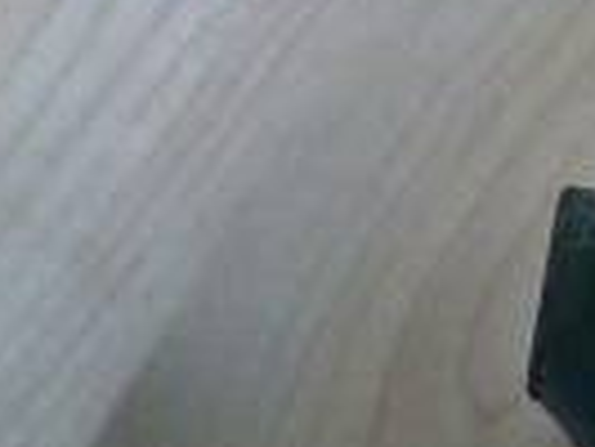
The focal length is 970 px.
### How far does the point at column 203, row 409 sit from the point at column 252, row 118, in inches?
1.6in

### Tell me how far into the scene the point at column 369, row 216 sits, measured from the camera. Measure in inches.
5.1in

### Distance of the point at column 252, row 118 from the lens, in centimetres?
13.6cm

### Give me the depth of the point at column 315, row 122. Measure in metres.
0.135m

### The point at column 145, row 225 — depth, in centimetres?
13.3cm

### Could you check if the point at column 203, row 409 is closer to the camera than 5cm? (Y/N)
N

